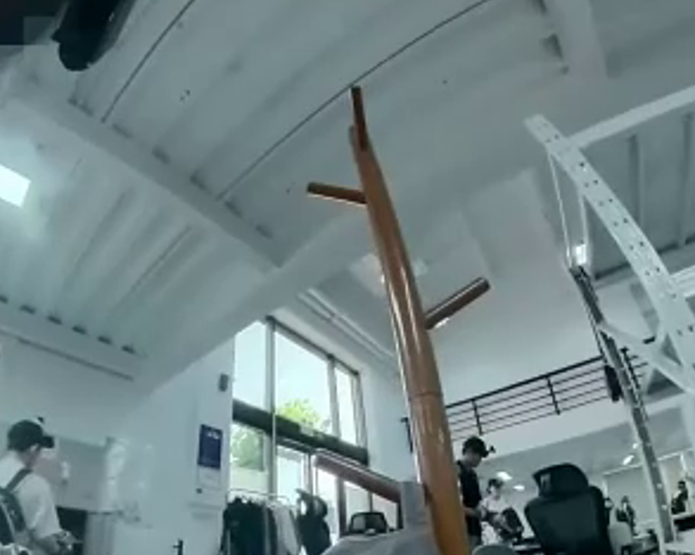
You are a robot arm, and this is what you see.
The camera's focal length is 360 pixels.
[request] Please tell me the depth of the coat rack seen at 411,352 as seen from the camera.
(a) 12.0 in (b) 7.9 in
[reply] a
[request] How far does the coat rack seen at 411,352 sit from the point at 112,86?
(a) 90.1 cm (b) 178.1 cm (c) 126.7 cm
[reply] b
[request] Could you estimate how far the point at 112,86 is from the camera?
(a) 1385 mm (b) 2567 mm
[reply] a
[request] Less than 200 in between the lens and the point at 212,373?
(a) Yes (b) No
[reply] a
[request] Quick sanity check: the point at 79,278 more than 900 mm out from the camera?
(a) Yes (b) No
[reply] a
